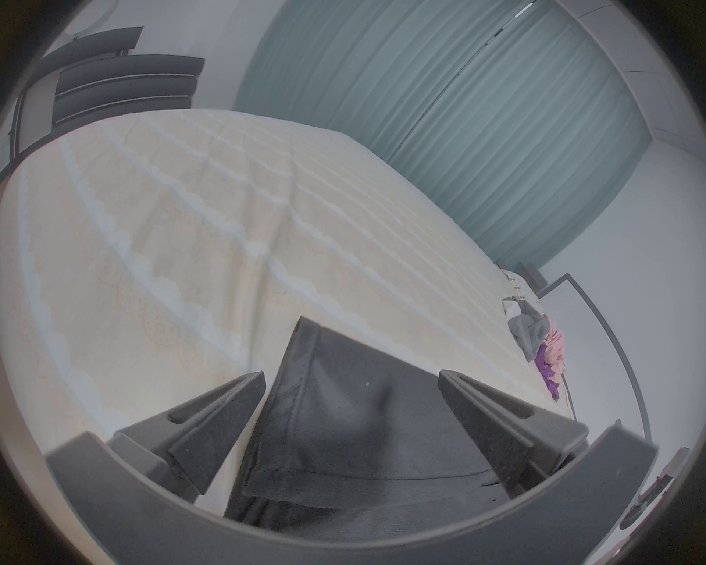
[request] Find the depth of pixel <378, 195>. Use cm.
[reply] About 44.9 centimeters.
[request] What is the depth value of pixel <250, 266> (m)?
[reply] About 0.137 meters.
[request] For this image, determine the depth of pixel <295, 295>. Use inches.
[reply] About 5.8 inches.
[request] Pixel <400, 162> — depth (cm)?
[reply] About 129.7 centimeters.
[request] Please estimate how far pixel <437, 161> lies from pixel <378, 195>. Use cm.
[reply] About 117.6 centimeters.
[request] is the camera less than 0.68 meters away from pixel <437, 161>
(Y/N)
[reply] N.
